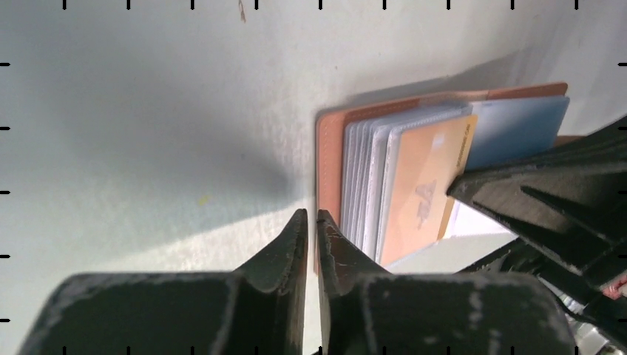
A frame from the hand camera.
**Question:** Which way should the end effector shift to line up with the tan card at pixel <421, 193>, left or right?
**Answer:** right

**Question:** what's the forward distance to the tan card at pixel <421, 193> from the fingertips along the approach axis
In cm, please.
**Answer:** 2.3 centimetres

